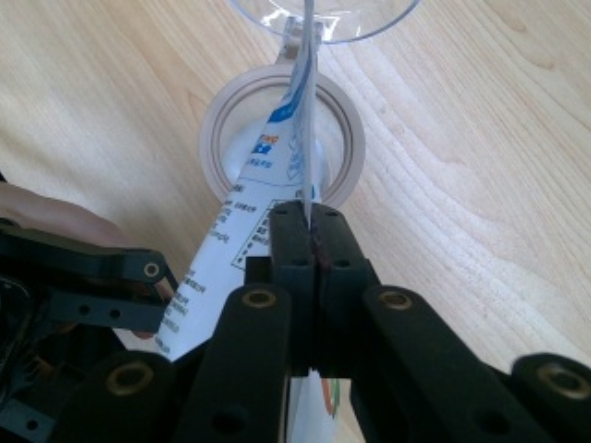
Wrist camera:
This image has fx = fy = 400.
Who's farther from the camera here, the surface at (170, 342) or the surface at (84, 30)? The surface at (84, 30).
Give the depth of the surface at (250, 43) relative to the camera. 28.4 centimeters.
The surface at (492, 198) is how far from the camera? 29.3 centimeters.
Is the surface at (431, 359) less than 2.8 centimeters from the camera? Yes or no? No.
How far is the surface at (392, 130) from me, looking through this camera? 28.9 centimeters.
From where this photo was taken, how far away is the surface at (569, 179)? 29.8 centimeters.
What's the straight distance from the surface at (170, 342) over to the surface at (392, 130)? 21.7 centimeters.
